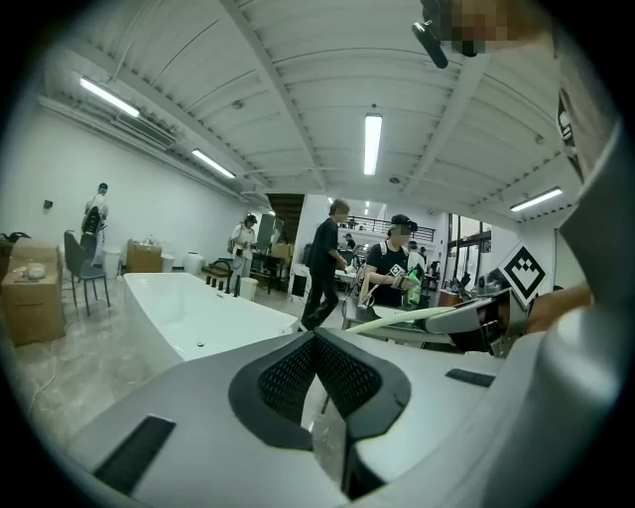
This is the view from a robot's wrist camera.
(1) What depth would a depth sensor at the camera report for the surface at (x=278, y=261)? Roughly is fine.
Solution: 3.5m
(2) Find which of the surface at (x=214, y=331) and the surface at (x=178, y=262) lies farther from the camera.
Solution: the surface at (x=178, y=262)
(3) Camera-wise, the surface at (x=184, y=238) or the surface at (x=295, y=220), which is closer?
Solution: the surface at (x=184, y=238)
